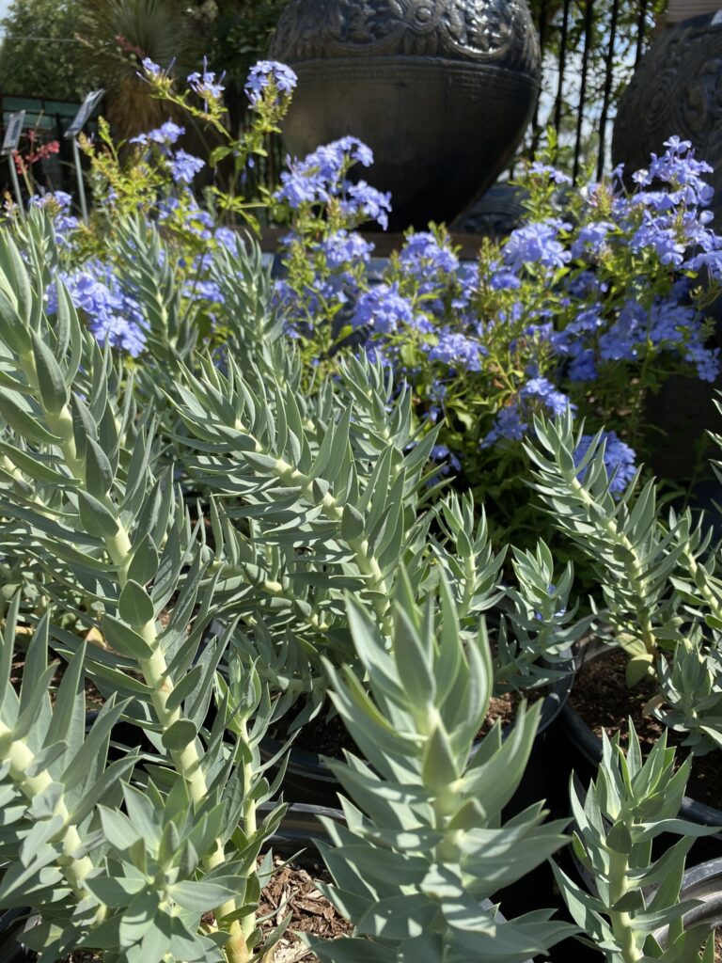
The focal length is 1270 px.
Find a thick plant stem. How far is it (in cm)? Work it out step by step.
Location: (353, 544)
Opposite edges: (258, 446), (392, 623)
Apparent span = √((392 − 258)² + (623 − 446)²) = 222 px
Actual span ≈ 15.4 cm
Depth = focal length × actual span / apparent span = 1270 × 15.4 / 222 = 88.1 cm
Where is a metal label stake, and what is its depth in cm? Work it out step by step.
Location: (73, 135)
Opposite edges: (83, 219), (90, 90)
Apparent span = √((90 − 83)² + (219 − 90)²) = 129 px
Actual span ≈ 20.2 cm
Depth = focal length × actual span / apparent span = 1270 × 20.2 / 129 = 198.9 cm
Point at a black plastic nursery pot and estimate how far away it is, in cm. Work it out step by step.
Location: (529, 790)
Opposite edges: (284, 781), (553, 747)
Apparent span = √((553 − 284)² + (781 − 747)²) = 271 px
Actual span ≈ 23.6 cm
Depth = focal length × actual span / apparent span = 1270 × 23.6 / 271 = 110.6 cm
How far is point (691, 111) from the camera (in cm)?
188.8
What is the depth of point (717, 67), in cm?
183.7
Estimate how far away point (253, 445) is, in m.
0.849
